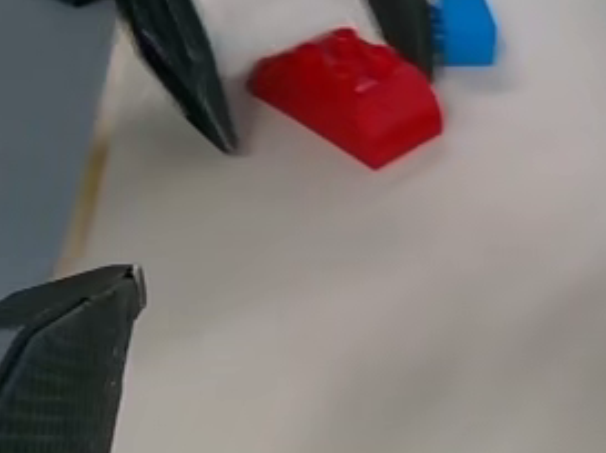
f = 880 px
Input: Which is the more compact object in reality, the red block located at x=345, y=87 or the small blue block located at x=465, y=12?
Output: The small blue block
Input: can you tell me if the small blue block located at x=465, y=12 is down or up from the red block located at x=345, y=87 in the picture?
Output: Up
Input: From the camera's view, to reach the red block located at x=345, y=87, which way must the small blue block located at x=465, y=12 travel horizontally?
Output: Left
